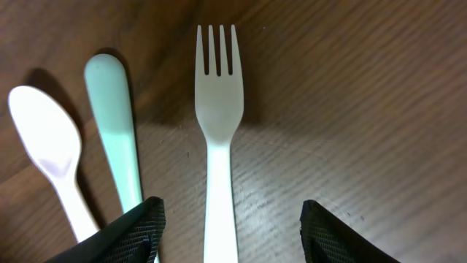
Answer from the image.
1. offset fingertips→the white handle located at (85, 227), gripper frame, all three axes
I need it in cm. No need to be exact. Write numbers in words.
Nine centimetres left, then five centimetres down, then four centimetres forward.
